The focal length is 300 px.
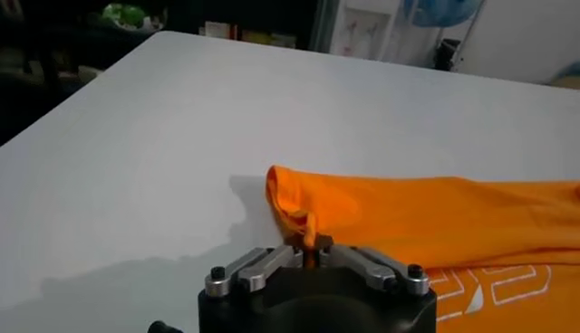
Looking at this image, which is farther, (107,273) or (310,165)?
(310,165)

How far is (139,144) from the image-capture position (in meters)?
0.279

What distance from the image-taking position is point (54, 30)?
5.508ft

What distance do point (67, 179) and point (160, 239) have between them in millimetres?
101

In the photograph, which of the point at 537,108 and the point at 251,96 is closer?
the point at 251,96

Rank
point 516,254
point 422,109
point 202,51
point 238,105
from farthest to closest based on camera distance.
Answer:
point 202,51 → point 422,109 → point 238,105 → point 516,254

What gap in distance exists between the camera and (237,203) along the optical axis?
0.238 meters

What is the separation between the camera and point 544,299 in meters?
0.236

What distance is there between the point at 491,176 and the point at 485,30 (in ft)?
6.765

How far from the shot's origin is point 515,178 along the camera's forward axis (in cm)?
31.9

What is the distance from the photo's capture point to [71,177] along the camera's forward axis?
0.234 metres

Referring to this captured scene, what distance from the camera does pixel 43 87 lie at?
66.06 inches

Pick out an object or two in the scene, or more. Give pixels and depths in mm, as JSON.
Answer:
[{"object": "shirt", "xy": [426, 213], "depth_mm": 260}]

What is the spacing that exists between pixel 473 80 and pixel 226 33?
4.805 feet

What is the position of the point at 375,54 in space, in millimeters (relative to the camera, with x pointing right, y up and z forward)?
(442, 611, 1583)

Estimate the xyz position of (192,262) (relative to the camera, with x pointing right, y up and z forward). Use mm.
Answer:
(-65, -61, 192)

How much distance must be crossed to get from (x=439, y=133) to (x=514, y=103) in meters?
0.235

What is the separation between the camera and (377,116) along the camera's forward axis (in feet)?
1.292
